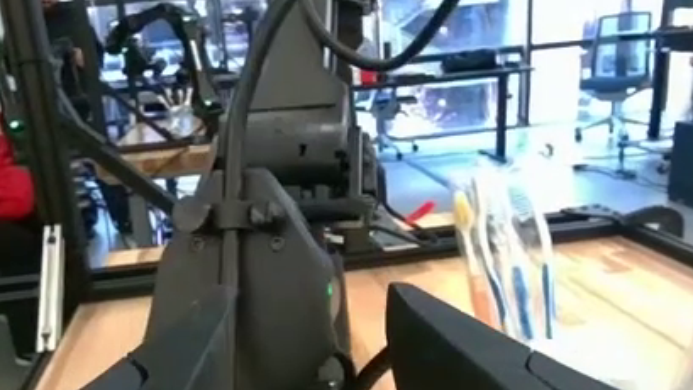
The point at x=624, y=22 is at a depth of 4.98 m.
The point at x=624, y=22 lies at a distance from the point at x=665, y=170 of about 1.68 m.
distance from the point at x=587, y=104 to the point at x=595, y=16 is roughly 0.74 m
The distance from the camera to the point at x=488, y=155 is 4.68 m.
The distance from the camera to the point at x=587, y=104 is 5.00 m.
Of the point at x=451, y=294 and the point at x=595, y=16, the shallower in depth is the point at x=451, y=294.
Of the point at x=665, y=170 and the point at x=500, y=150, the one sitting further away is the point at x=500, y=150.
